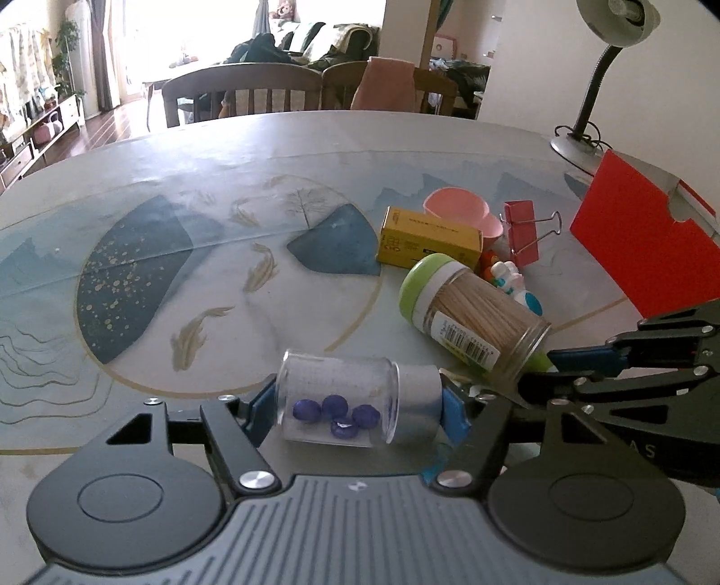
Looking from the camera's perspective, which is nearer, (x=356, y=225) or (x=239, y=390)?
(x=239, y=390)

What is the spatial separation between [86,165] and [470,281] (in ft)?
1.681

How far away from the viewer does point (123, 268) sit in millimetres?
215

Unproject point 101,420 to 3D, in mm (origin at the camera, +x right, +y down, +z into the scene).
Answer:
(-141, 67, 137)

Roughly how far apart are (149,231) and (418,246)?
0.223 m

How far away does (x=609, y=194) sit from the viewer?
263mm

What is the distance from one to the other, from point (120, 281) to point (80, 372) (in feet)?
0.261

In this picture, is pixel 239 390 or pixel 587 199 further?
pixel 587 199

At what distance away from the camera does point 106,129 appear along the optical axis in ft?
8.525

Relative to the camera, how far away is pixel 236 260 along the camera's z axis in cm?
23.2

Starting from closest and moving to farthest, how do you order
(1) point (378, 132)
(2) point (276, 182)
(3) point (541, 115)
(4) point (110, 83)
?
(2) point (276, 182)
(1) point (378, 132)
(3) point (541, 115)
(4) point (110, 83)

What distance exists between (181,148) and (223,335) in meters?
0.322

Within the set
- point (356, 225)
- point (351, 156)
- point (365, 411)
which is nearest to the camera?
point (365, 411)

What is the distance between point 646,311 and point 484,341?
0.771ft

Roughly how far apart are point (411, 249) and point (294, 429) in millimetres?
149

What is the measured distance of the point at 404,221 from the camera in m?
0.229

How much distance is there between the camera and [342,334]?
19.9 cm

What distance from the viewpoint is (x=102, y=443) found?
61 millimetres

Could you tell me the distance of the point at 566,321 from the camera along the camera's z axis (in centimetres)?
22.6

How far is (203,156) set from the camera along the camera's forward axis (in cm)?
34.9

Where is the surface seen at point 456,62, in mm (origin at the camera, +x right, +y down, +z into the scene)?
(1096, -2606, 2934)

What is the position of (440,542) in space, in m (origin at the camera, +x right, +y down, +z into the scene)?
(0.013, 0.039, 0.043)

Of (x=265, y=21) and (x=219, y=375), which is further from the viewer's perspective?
(x=265, y=21)
